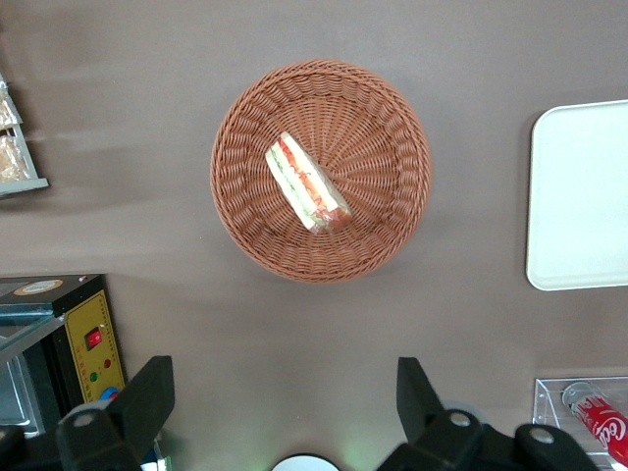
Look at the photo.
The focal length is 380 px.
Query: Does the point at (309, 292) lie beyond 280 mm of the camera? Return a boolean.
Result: True
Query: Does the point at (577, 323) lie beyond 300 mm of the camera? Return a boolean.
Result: True
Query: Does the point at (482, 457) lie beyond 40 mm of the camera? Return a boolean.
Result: True
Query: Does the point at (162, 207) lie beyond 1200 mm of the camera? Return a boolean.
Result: False
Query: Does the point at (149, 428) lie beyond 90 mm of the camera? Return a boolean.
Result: True
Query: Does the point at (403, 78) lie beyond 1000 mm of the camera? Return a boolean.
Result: False
